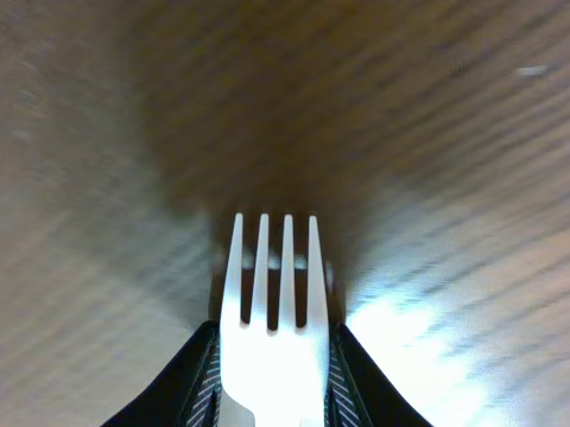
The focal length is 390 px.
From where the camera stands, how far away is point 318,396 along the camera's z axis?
90 mm

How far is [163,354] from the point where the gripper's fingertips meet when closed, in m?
0.028

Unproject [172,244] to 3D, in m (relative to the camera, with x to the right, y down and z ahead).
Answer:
(-0.025, 0.007, 0.084)

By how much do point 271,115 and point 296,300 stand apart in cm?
4.0

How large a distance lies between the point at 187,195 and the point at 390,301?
51 millimetres

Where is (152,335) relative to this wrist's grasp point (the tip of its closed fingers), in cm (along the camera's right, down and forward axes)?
(-3.0, -0.4, 0.1)

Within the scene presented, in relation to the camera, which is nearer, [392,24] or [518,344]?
[392,24]

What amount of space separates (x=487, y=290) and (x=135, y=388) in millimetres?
93

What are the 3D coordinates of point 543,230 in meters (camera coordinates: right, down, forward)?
(0.052, 0.003, 0.078)

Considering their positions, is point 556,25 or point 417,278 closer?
point 556,25

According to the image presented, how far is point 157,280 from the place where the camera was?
88mm

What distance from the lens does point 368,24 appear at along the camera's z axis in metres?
0.064

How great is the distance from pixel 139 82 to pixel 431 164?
0.057m

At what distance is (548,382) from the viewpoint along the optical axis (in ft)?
0.312

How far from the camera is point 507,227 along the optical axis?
0.078m

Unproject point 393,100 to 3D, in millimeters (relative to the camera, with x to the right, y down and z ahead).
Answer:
(19, -20, 69)

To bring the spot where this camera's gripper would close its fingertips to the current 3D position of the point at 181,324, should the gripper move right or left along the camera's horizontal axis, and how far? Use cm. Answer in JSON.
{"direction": "left", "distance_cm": 2.2}

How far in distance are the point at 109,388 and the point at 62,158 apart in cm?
6.6

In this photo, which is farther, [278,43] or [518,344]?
[518,344]

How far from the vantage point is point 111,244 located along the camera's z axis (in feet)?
0.279

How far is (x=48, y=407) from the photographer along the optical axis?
0.110 metres

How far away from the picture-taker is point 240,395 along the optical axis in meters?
0.091

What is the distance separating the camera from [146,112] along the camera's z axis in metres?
0.072

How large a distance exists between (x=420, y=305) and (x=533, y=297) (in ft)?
0.078
